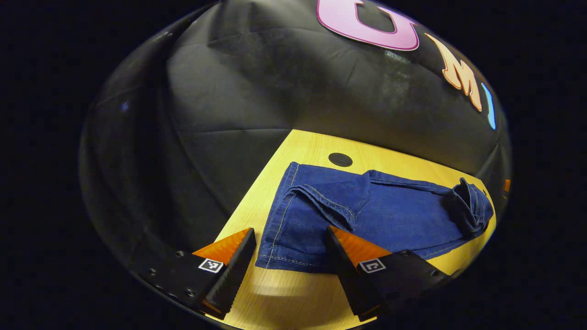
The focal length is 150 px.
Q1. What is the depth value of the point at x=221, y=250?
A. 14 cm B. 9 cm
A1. B

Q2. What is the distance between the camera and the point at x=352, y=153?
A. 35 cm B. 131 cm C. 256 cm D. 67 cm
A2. A

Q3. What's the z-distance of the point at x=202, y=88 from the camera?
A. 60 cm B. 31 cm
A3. B

